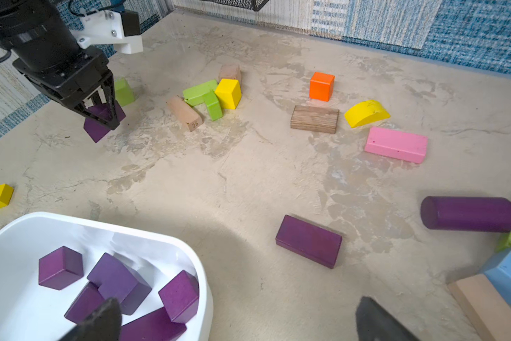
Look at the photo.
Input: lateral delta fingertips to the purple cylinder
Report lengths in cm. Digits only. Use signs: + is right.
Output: 20.3
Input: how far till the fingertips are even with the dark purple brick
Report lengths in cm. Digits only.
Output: 26.5
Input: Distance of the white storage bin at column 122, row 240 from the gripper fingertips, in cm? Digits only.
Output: 18.4
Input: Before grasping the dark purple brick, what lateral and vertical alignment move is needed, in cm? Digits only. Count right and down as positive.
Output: [-20.0, -0.1]
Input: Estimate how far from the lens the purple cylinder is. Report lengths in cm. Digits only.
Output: 21.2
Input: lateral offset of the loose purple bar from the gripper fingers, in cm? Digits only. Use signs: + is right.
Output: 6.7
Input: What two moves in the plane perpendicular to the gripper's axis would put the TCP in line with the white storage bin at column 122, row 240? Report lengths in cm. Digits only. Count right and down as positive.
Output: [-11.8, 6.8]
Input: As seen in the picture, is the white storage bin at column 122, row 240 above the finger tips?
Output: yes
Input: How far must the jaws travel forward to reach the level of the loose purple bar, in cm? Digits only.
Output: 12.5
